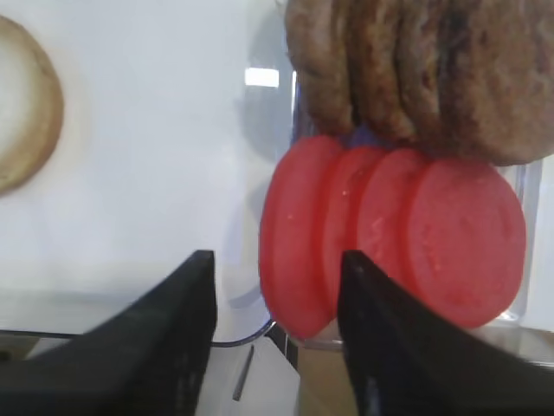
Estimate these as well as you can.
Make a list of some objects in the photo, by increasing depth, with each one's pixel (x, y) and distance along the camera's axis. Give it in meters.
- brown meat patty: [315, 29]; 0.143 m
- red tomato slice: [292, 289]; 0.158 m
- brown meat patty: [417, 50]; 0.163 m
- brown meat patty: [371, 42]; 0.164 m
- brown meat patty: [496, 69]; 0.164 m
- red tomato slice: [340, 179]; 0.176 m
- red tomato slice: [382, 197]; 0.180 m
- red tomato slice: [464, 239]; 0.196 m
- clear plastic container: [506, 332]; 0.224 m

